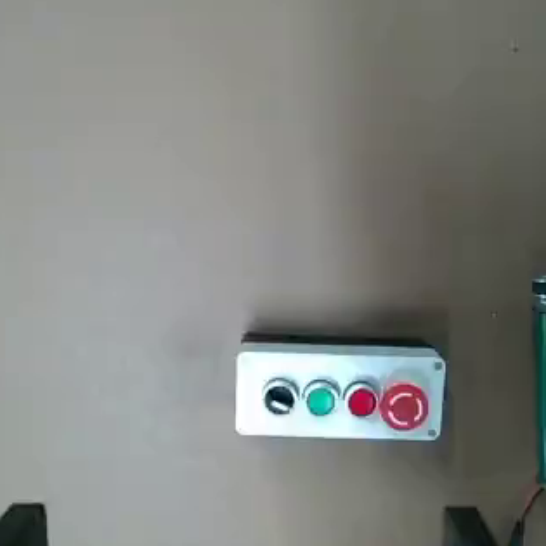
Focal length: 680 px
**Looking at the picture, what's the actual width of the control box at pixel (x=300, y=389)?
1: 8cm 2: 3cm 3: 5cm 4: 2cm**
1

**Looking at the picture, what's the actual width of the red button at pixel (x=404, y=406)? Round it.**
4cm

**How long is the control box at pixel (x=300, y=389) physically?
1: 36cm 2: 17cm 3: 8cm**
2

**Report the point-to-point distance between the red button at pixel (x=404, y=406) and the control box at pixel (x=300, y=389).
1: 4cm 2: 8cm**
2

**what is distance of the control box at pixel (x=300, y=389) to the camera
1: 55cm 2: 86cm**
1

